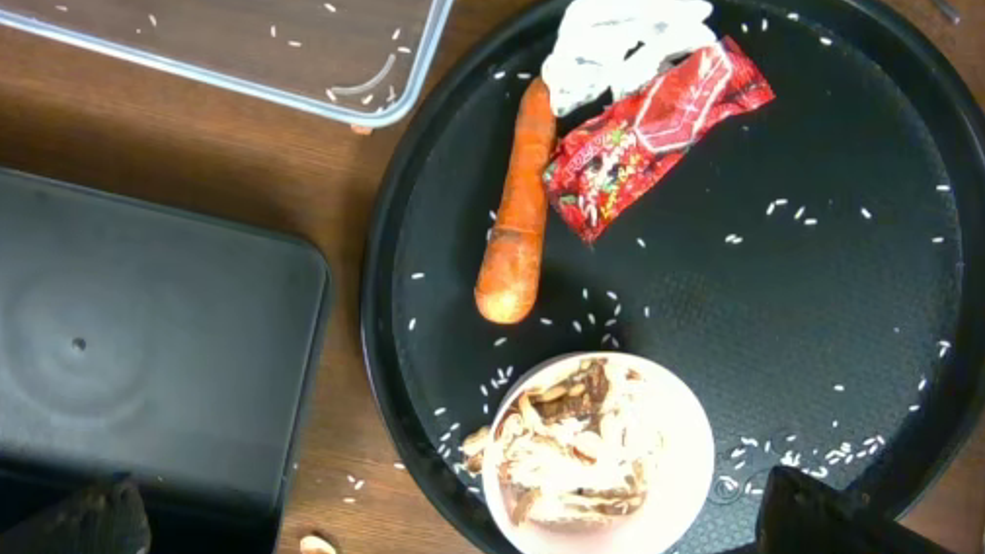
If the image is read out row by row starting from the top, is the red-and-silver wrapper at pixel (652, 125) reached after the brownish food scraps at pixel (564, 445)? no
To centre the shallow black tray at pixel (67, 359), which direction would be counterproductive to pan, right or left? right
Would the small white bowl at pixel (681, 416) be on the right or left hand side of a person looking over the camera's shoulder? right
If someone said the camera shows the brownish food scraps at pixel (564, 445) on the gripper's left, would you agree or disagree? disagree
